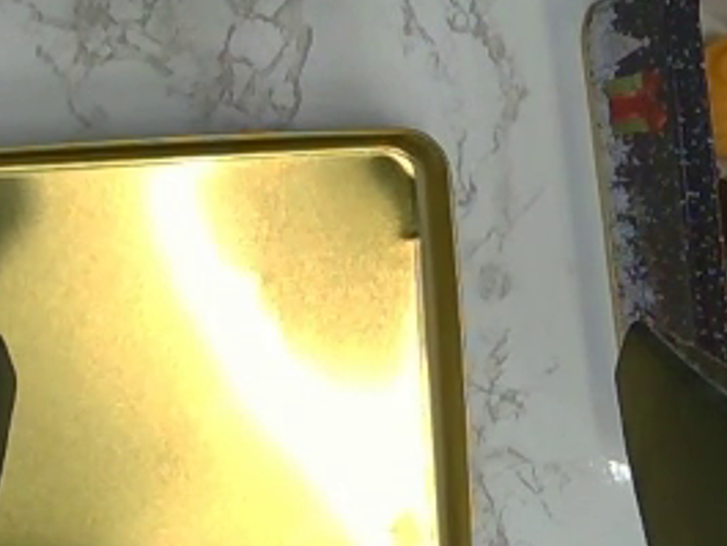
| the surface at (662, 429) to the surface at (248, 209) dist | 20.1 centimetres |
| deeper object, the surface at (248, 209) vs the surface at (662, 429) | the surface at (248, 209) |
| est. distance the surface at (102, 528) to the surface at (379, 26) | 17.2 centimetres |
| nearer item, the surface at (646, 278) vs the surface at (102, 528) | the surface at (102, 528) |
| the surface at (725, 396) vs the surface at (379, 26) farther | the surface at (379, 26) |
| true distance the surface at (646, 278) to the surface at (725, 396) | 24.7 centimetres |
